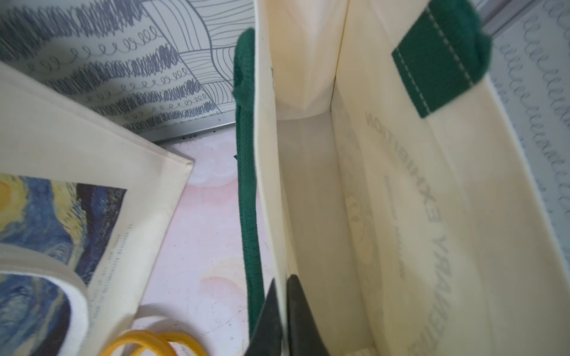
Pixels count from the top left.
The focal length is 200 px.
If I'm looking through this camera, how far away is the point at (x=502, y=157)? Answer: About 2.7 in
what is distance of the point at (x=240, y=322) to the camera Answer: About 11.3 in
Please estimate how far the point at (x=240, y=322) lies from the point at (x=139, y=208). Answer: About 8.3 in
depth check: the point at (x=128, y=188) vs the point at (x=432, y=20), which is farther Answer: The point at (x=128, y=188)
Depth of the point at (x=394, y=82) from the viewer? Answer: About 4.5 in
